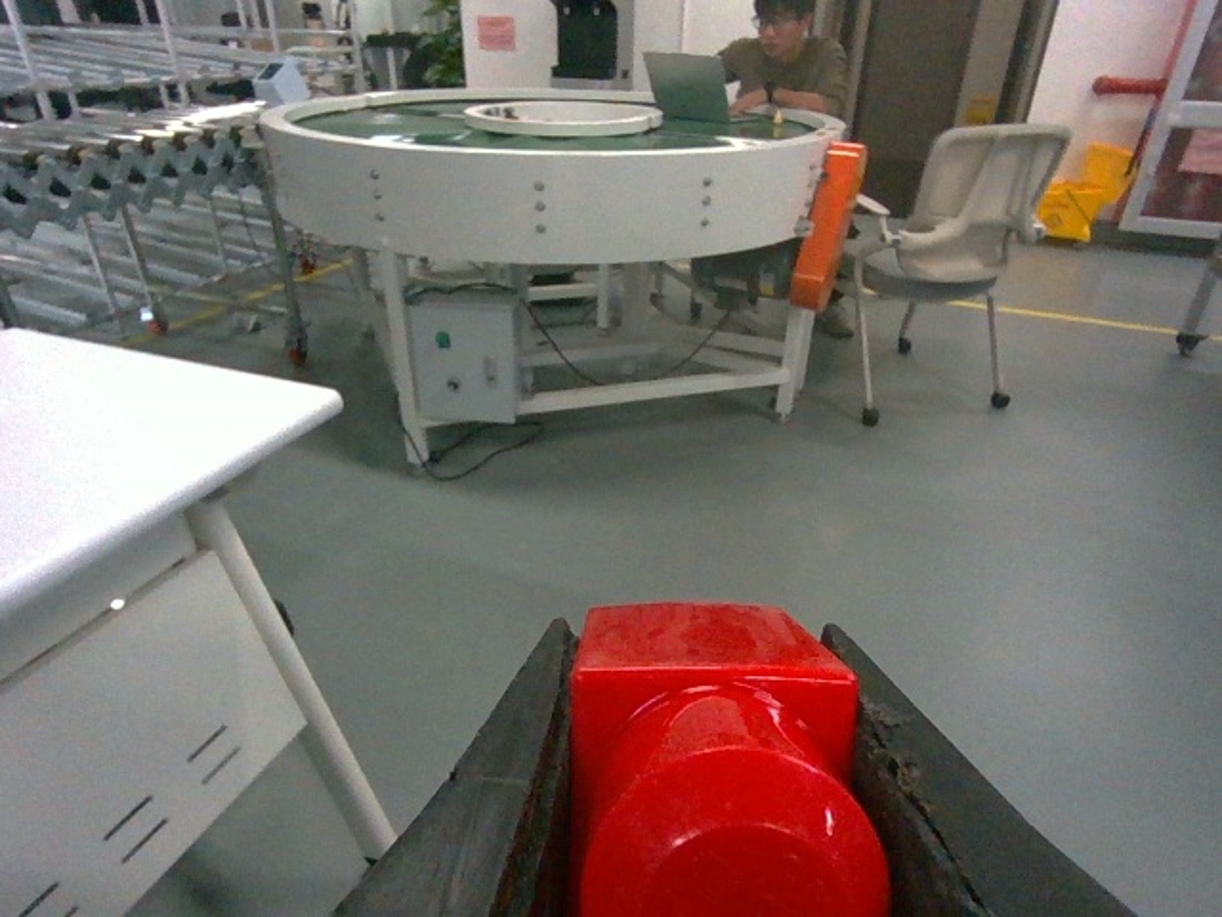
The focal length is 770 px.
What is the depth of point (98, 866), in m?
0.714
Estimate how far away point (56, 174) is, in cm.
184.6
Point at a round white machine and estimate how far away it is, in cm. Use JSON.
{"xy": [401, 172], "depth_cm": 166.0}
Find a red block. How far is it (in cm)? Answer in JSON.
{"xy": [715, 715], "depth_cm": 7.6}
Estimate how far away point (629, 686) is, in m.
0.084
